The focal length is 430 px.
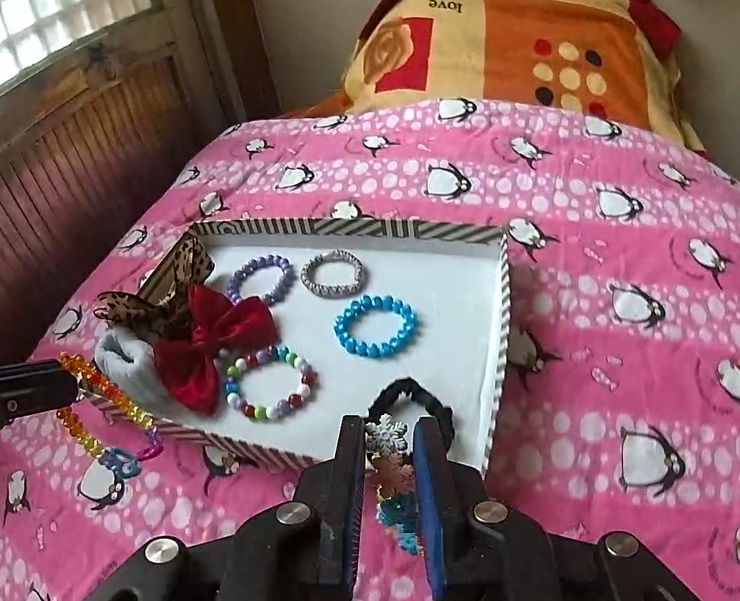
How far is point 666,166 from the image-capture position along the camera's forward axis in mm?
416

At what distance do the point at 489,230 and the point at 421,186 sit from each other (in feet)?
0.458

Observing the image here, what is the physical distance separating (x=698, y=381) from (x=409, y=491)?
281 millimetres

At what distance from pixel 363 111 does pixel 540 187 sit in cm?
32.9

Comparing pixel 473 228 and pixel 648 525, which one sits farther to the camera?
pixel 473 228

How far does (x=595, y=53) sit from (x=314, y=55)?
0.582m

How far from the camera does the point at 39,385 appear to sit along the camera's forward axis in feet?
0.485

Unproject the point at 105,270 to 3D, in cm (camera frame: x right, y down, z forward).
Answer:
(-33.0, -4.2, 46.0)

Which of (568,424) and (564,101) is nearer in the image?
(568,424)

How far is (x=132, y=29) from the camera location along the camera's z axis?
1.772ft

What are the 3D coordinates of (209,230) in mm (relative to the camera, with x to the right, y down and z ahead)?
(-177, -78, 444)

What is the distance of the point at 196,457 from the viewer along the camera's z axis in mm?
281

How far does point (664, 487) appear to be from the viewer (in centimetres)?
20.9

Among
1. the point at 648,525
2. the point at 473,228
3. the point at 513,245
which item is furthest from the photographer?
the point at 513,245

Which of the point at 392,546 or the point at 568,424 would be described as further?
the point at 568,424

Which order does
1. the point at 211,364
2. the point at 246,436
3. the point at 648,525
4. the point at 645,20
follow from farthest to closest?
the point at 645,20 → the point at 211,364 → the point at 246,436 → the point at 648,525

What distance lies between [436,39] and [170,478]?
657 millimetres

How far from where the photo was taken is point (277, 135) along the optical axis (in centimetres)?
61.2

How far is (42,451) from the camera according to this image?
0.293 meters

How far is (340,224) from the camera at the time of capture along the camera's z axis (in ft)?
1.298

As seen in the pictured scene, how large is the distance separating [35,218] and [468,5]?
29.12 inches

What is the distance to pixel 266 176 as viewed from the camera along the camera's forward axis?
545 millimetres

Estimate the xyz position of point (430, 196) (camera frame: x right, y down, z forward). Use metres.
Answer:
(0.066, -0.115, 0.457)
